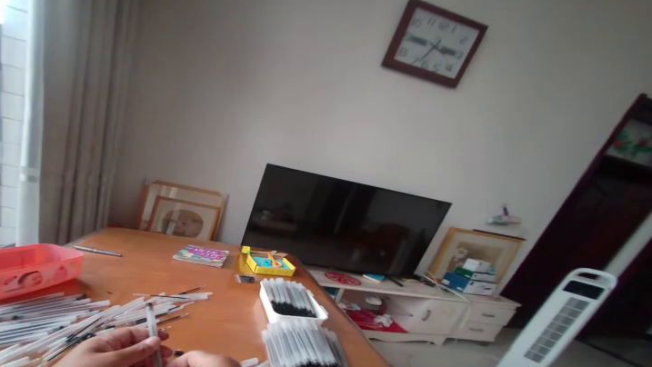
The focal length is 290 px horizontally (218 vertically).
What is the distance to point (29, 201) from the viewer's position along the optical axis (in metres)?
0.911

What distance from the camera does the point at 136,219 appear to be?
1590 mm

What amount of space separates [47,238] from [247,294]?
2.991 ft

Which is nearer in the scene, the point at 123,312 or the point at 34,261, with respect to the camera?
the point at 123,312

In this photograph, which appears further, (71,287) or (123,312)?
(71,287)

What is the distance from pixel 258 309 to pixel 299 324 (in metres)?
0.164

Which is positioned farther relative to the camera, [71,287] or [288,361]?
[71,287]

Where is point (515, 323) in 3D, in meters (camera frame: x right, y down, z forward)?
(1.610, 1.590, 2.553)

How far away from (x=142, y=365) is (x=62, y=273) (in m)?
0.401

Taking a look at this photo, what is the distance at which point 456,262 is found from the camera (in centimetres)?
257.3

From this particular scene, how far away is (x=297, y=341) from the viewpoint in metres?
0.445

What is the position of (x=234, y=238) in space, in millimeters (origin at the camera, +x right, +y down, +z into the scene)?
(-564, 432, 1690)

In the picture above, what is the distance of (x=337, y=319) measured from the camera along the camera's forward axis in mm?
665

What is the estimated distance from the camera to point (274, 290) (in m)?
0.631

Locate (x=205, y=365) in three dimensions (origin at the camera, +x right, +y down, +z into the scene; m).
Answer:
(-0.119, 0.245, 0.230)

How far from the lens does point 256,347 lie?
1.416 ft

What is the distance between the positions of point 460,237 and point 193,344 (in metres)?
2.702

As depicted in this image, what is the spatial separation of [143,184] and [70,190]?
68.2 centimetres

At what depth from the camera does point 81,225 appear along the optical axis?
105.5 centimetres

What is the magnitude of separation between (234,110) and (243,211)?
0.850 m

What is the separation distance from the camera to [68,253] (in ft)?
1.890
